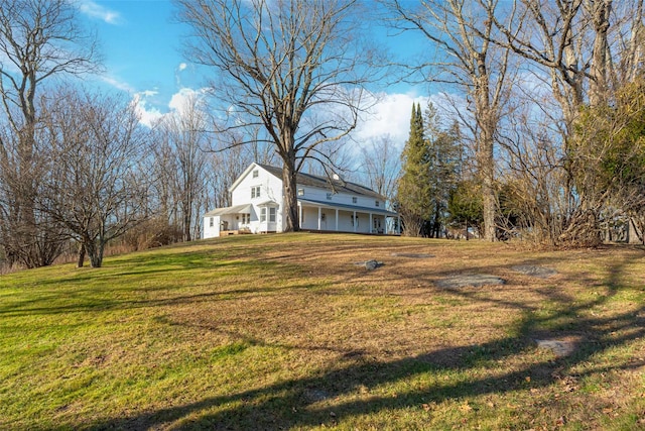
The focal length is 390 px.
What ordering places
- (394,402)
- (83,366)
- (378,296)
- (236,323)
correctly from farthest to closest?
(378,296), (236,323), (83,366), (394,402)

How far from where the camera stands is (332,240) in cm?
1371

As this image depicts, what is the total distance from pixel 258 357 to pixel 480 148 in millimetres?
7957

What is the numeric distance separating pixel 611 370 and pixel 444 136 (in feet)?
41.2

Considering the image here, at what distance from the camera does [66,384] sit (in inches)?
141

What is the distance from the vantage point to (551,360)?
11.6ft

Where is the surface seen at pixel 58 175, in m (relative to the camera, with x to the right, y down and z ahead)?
(-6.34, -0.97, 9.29)

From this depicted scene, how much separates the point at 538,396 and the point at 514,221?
8.66 metres

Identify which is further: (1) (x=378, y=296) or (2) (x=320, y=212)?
(2) (x=320, y=212)

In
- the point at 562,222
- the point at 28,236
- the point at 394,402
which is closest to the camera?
the point at 394,402

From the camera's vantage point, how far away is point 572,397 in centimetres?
297

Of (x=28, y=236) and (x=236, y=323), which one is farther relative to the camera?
(x=28, y=236)

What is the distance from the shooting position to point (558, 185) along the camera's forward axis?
843 centimetres

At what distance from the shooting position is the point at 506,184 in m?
9.02

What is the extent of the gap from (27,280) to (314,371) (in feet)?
26.2

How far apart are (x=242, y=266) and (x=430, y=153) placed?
25.9 m

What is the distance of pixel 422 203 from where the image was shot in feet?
96.7

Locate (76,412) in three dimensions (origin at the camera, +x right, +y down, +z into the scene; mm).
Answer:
(-1995, 1591, 3127)

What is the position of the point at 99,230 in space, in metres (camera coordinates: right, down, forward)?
(-5.52, 0.37, 9.55)

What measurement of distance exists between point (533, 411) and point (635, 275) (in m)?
4.84

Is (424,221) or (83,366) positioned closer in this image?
(83,366)

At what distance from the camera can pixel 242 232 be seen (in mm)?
28984

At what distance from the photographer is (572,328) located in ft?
13.8
